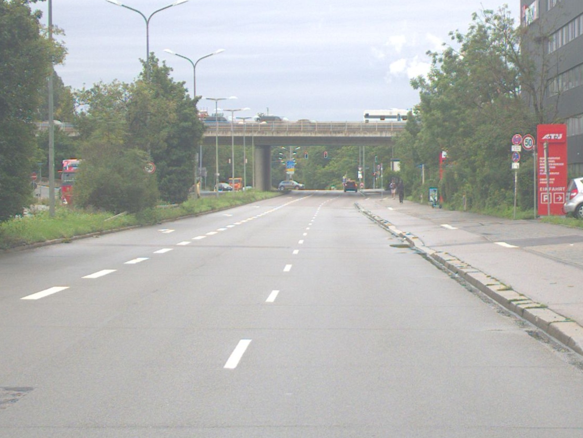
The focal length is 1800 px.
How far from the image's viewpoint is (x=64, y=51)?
40.5 meters

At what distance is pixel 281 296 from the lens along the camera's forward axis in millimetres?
24333

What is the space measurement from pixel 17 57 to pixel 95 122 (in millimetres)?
36466

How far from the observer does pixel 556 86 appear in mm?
74813

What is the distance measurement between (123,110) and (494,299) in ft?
159

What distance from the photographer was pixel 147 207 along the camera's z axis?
67739mm

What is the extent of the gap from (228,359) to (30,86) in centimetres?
2487

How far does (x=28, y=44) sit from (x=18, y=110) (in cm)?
363

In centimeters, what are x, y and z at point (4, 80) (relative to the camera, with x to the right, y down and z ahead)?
(-606, -291, 3843)

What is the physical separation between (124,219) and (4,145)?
21.3 m

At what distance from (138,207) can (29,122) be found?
2617 cm

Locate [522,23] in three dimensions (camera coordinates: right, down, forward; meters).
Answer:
(9.39, -7.86, 73.11)

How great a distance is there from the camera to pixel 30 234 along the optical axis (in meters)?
42.8

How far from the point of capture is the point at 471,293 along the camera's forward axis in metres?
25.0

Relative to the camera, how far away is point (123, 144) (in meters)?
70.6

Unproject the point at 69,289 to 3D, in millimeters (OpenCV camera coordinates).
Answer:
(-3124, 979, 25458)

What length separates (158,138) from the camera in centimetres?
7634

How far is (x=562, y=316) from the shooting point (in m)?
19.3
